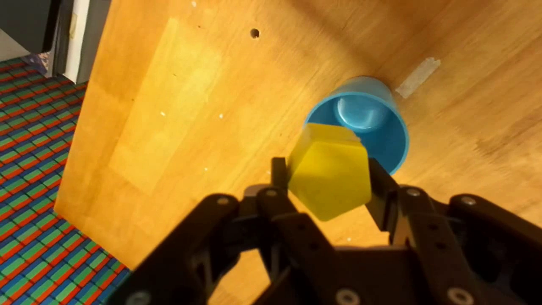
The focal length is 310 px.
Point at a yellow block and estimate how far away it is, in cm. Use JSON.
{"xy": [330, 180], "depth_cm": 14.6}
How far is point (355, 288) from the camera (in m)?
0.070
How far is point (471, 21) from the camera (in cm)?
24.3
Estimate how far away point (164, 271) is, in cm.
8.3
